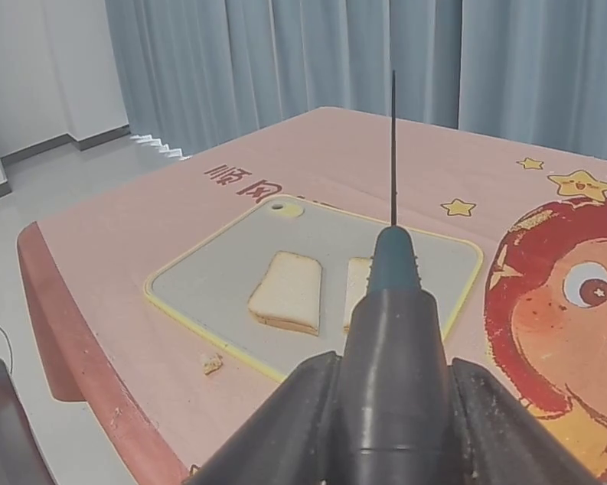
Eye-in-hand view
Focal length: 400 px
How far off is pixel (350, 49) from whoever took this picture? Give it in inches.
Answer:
Pixel (350, 49) sits about 50.2 inches away.
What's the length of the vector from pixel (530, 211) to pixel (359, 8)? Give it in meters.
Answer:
Approximately 1.098 meters.
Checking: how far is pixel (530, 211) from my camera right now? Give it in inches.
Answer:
Its depth is about 14.9 inches.
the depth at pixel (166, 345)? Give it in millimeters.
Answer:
Close to 311 millimeters.
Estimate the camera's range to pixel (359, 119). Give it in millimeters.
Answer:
About 694 millimeters from the camera.
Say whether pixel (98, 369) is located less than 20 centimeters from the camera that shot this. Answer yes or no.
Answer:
no
